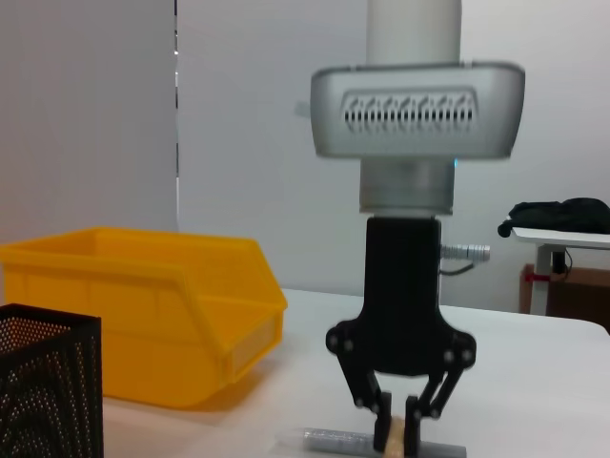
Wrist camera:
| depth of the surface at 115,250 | 0.580m. |
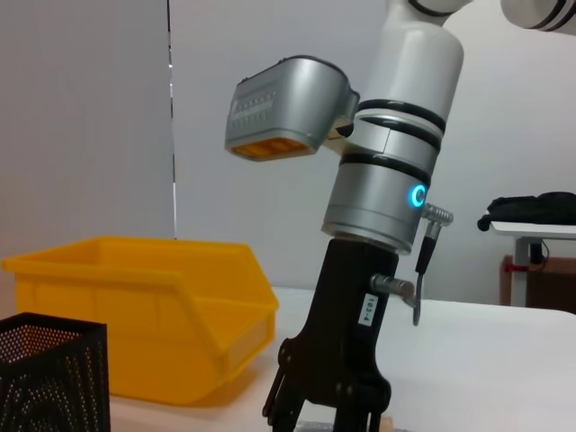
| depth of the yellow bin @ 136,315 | 0.449m. |
